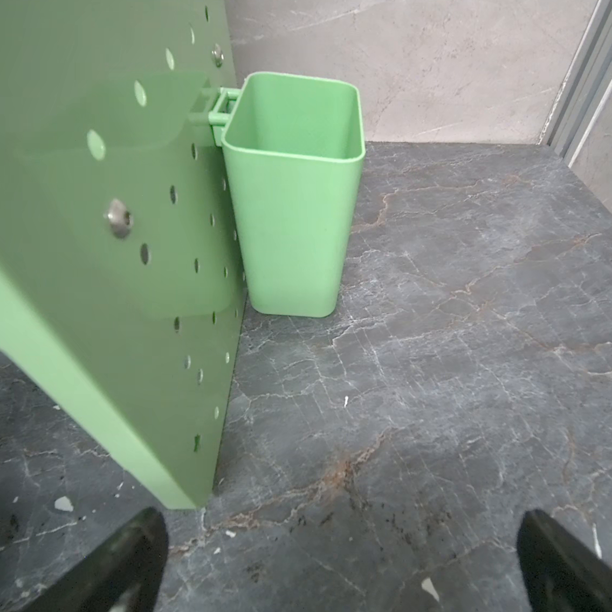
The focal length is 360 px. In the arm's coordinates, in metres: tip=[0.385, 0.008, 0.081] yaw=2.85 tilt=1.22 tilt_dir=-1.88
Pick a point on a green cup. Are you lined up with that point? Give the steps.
Green cup: pixel (297, 219)
Going straight down, the gripper lands at: (339, 581)
Offset right in the picture ≈ -0.028 m
Offset up in the picture ≈ 0.127 m
Picture right, in the arm's axes = (cos(yaw), sin(yaw)) = (cos(2.85), sin(2.85)) = (-0.958, 0.287)
Picture up, in the arm's axes = (-sin(yaw), cos(yaw)) = (-0.287, -0.958)
Move = offset right × picture right + offset up × picture up = -0.028 × (-0.958, 0.287) + 0.127 × (-0.287, -0.958) = (-0.010, -0.130) m
Goal = tip + move = (0.385, 0.008) + (-0.010, -0.130) = (0.375, -0.122) m
Distance to move = √((-0.010)² + (-0.130)²) = 0.130 m
Lined up (within 0.02 m)? 0.130 ≥ 0.02, so no
